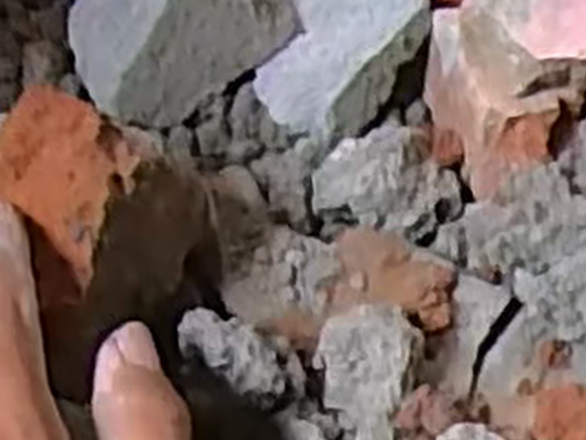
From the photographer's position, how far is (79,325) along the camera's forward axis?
335 millimetres

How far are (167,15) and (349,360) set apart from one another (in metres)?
0.12

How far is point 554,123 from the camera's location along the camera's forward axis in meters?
0.38

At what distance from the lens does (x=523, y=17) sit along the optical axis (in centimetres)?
37.5

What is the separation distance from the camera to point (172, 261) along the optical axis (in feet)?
1.20

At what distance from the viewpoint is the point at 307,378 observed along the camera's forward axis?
361mm

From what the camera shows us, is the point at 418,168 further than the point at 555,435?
Yes

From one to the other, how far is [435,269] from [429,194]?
0.03 m

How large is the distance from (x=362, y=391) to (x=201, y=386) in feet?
0.16

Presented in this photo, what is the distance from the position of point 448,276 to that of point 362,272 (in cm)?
2.7

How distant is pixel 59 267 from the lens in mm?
336

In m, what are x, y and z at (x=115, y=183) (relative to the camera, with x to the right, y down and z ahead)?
(-0.047, -0.010, 0.332)

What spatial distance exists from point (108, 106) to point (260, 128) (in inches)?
2.02

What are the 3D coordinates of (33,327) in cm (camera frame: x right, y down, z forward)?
(-6.4, 2.7, 30.6)

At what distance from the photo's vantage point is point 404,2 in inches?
15.77

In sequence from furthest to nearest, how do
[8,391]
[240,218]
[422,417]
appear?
[240,218], [422,417], [8,391]

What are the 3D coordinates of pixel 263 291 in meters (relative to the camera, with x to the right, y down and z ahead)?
(-0.009, 0.022, 0.383)

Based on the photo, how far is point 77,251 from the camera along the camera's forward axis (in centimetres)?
33.4

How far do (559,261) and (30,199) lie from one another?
15.3 cm

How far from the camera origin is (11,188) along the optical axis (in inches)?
13.39

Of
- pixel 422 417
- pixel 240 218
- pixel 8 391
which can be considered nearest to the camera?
pixel 8 391
